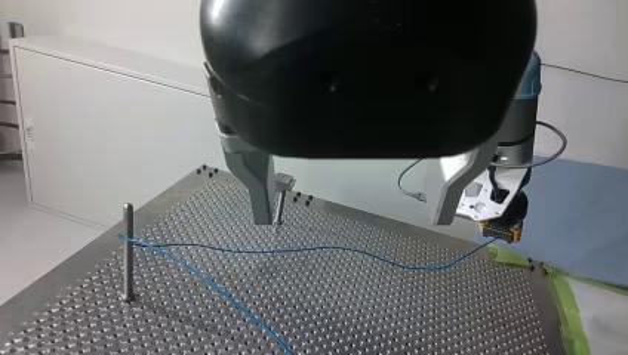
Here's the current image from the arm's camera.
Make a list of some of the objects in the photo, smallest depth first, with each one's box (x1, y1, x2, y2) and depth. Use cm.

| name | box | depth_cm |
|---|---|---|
| metal post | [123, 203, 135, 303] | 59.0 |
| white cabinet | [12, 37, 224, 228] | 167.1 |

